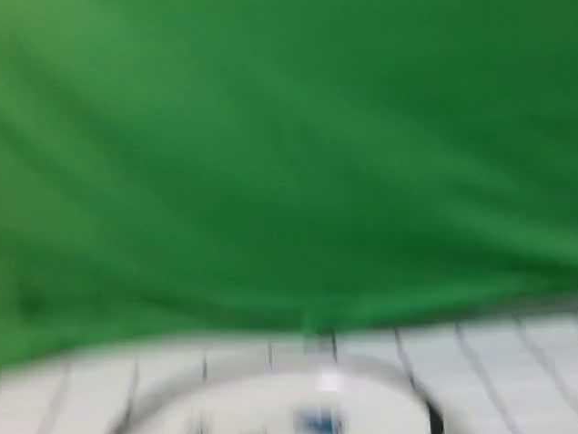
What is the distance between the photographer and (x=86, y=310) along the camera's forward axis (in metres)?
0.649

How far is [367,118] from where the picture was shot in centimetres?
63.3

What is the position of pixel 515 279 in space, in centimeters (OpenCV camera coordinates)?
(18.8, 5.2, 66.6)

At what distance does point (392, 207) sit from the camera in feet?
2.114

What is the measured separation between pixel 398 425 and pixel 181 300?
0.230 m

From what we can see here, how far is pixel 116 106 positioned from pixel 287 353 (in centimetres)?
21.8

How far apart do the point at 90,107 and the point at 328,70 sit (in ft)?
0.570

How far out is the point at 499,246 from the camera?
25.95 inches

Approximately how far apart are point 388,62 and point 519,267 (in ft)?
0.664

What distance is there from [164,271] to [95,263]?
50 mm

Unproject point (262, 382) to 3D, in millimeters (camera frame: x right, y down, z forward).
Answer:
(-17, 108, 541)

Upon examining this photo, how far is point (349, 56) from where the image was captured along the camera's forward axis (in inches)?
24.41

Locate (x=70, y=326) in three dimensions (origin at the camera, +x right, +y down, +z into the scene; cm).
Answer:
(-16.2, 8.2, 64.0)

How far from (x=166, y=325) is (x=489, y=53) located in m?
0.327

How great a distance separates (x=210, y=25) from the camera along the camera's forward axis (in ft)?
1.995

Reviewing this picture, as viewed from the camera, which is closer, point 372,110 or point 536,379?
point 536,379

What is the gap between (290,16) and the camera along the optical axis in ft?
2.004

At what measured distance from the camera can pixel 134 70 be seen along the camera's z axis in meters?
0.609

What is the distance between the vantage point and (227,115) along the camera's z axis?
0.622m

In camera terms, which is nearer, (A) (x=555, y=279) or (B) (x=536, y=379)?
(B) (x=536, y=379)
